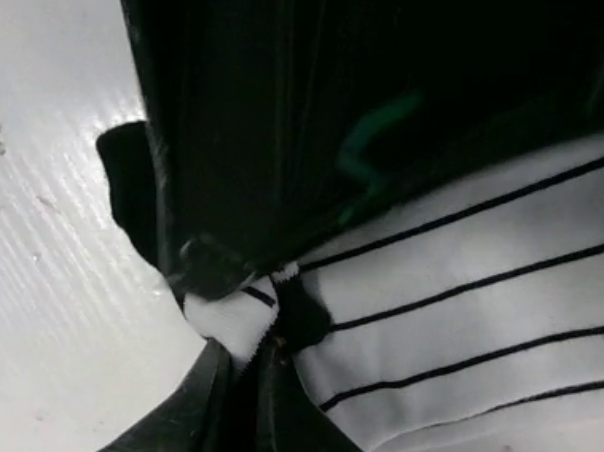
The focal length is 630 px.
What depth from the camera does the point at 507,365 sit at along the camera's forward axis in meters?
0.145

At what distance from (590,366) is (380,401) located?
0.049 meters

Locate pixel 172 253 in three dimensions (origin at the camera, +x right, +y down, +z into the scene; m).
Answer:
(-0.026, 0.006, 0.126)

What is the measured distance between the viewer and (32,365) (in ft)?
0.531

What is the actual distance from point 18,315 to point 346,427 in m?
0.091

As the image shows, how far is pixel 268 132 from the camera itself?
10.3cm

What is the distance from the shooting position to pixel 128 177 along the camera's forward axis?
0.463ft

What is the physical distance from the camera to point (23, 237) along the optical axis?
16.1cm

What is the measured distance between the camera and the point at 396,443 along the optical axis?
0.151m

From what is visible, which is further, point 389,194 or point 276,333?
point 276,333

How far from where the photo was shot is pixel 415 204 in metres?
0.147

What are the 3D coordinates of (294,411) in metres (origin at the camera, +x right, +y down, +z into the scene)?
(-0.001, 0.029, 0.097)

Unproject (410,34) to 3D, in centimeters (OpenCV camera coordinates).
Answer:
(1.5, -2.6, 8.8)

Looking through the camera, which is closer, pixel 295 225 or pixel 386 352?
pixel 295 225

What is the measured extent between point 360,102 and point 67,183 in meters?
0.095

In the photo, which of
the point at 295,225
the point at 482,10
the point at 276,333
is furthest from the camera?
the point at 276,333

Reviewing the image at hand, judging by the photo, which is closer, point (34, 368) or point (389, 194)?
point (389, 194)

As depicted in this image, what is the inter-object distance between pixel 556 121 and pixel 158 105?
6.0 centimetres

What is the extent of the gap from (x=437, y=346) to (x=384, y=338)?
0.012 m

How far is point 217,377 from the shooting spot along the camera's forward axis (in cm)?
11.4

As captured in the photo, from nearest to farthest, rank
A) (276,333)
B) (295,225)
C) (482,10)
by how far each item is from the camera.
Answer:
(482,10) → (295,225) → (276,333)

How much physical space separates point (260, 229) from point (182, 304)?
0.133 feet

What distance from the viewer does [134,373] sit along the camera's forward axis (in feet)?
0.521
